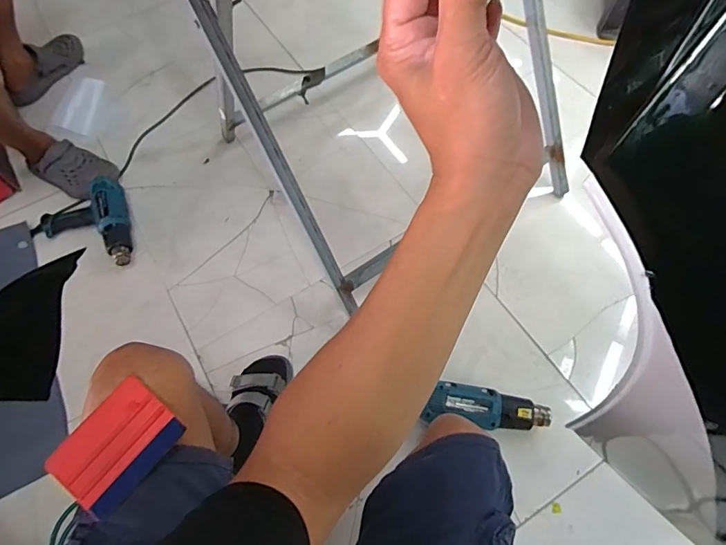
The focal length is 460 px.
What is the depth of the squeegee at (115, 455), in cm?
39.1
